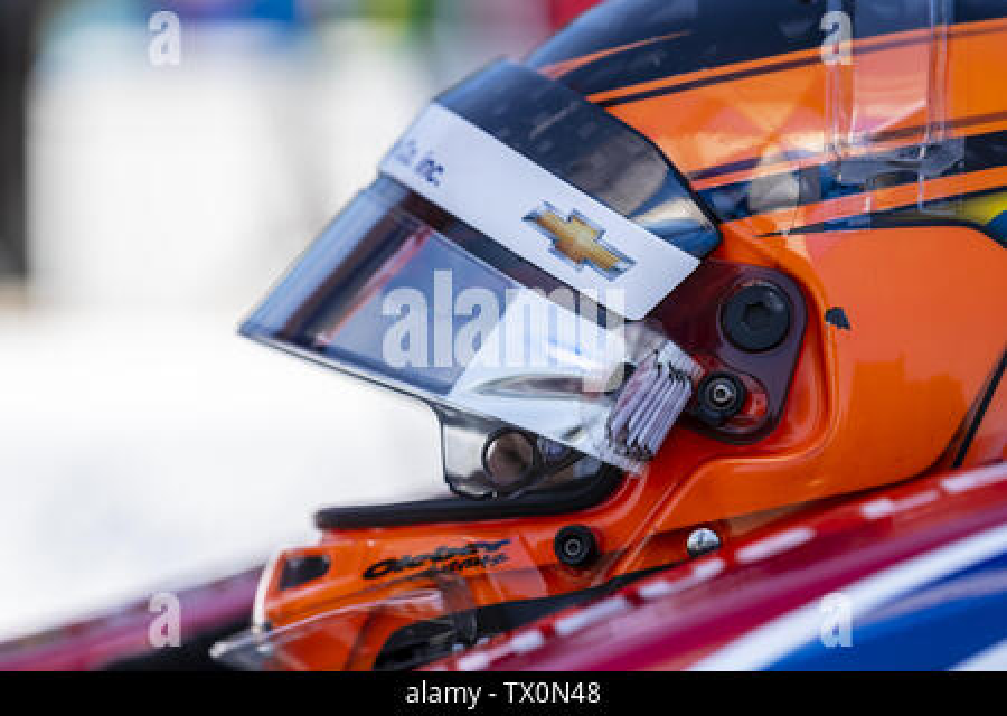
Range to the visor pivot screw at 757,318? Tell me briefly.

Looks like 714 mm.

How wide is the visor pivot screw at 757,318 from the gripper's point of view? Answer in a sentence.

It's about 24 mm across.

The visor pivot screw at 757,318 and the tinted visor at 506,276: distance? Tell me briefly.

Approximately 88 mm.

